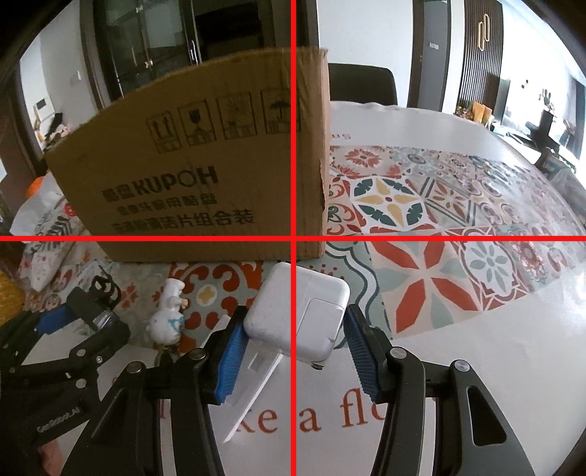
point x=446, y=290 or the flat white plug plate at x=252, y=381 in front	the flat white plug plate at x=252, y=381
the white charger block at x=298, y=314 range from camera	9.9 centimeters
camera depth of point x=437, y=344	13.1 centimeters
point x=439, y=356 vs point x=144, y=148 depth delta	2.5 centimeters
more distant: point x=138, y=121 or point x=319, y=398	point x=319, y=398
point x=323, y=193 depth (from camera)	12.8 centimeters
